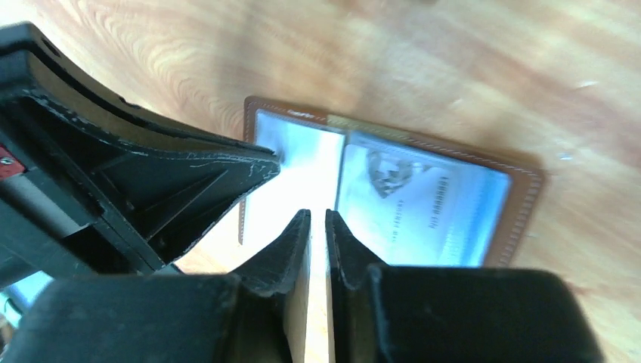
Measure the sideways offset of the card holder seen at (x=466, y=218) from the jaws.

69 mm right.

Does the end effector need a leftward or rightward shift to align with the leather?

Right.

